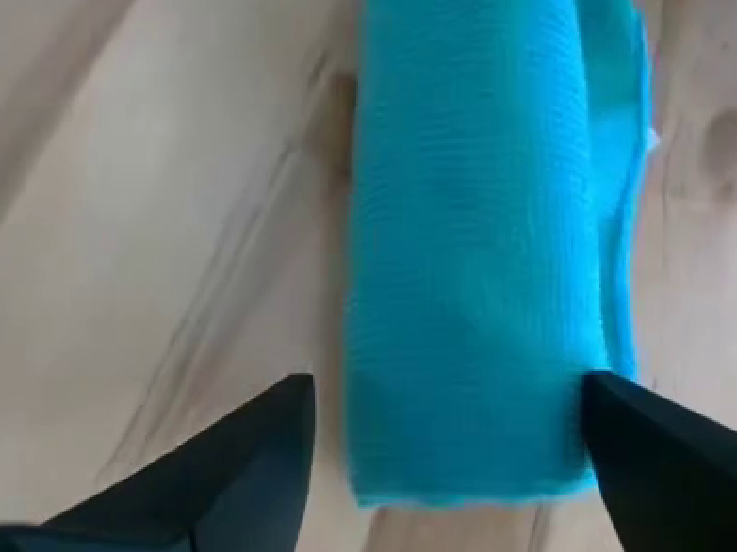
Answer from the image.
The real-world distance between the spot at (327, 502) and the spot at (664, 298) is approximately 102 millimetres.
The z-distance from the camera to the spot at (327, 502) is 123 millimetres.
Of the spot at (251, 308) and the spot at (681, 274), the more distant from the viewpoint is the spot at (681, 274).
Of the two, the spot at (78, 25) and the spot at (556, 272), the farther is the spot at (78, 25).
